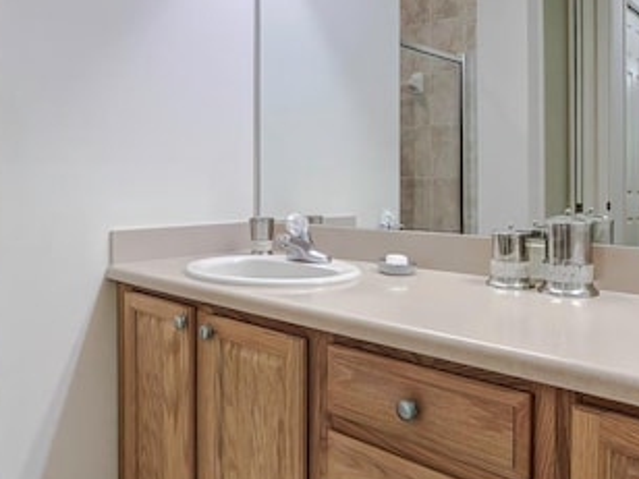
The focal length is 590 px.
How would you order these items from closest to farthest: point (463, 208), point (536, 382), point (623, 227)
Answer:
point (536, 382) < point (623, 227) < point (463, 208)

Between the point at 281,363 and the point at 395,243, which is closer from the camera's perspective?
the point at 281,363

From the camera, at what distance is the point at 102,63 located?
5.23ft

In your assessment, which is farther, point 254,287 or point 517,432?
point 254,287

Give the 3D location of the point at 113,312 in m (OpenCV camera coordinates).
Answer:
(-0.59, 0.20, 1.69)

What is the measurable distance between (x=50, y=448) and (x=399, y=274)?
40.5 inches

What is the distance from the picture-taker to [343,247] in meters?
1.85

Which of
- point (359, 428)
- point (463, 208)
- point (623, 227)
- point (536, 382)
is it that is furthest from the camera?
point (463, 208)

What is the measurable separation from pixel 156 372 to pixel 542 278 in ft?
3.18

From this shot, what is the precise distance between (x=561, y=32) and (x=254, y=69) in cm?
103

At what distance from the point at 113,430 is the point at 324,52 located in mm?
1346

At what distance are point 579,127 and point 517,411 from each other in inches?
31.2

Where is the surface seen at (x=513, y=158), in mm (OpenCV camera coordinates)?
(483, -207, 1469)

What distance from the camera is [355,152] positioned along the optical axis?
1883 millimetres

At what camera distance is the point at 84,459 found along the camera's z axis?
1.66 meters

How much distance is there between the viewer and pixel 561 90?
141 centimetres

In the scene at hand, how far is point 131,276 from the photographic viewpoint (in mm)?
1561

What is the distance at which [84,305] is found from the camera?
1.62m

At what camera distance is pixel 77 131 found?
61.3 inches

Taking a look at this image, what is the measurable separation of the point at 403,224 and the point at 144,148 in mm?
799

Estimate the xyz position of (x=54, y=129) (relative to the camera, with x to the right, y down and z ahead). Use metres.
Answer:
(-0.70, -0.29, 1.51)

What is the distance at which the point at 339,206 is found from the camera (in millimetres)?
1901
